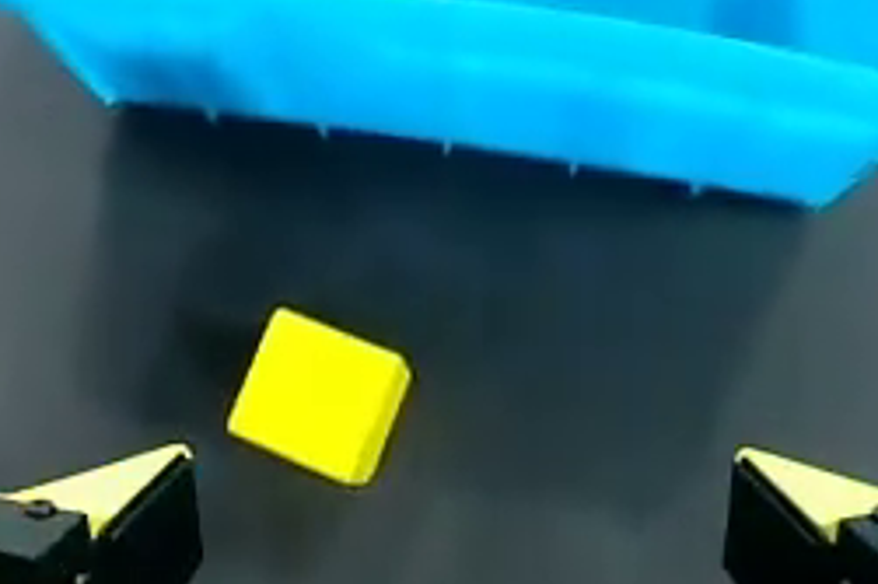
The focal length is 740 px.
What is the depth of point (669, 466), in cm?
17.3
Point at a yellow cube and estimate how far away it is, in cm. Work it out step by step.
Position in the image: (323, 389)
Edge pixels: (249, 368), (391, 428)
Apparent span = sqrt((391 - 249)^2 + (428 - 368)^2) = 154 px
Physical span: about 3.4 cm
Distance from the camera = focal length * physical span / apparent span = 740 * 3.4 / 154 = 16.3 cm
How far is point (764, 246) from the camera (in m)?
0.194
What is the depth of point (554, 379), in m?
0.182
